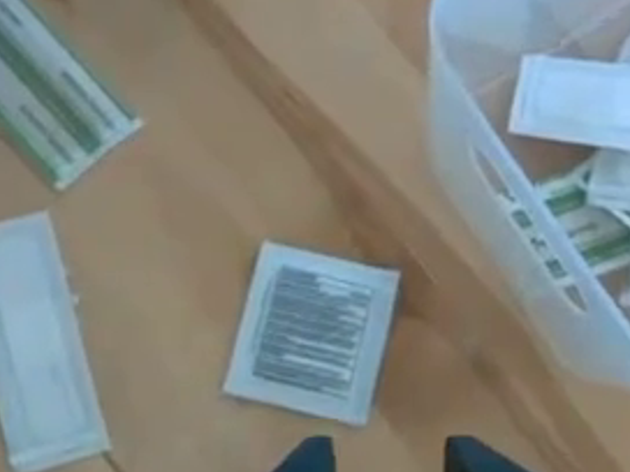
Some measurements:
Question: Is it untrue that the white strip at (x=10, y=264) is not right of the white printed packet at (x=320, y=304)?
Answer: no

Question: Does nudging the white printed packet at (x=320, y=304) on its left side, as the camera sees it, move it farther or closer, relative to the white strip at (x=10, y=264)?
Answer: farther

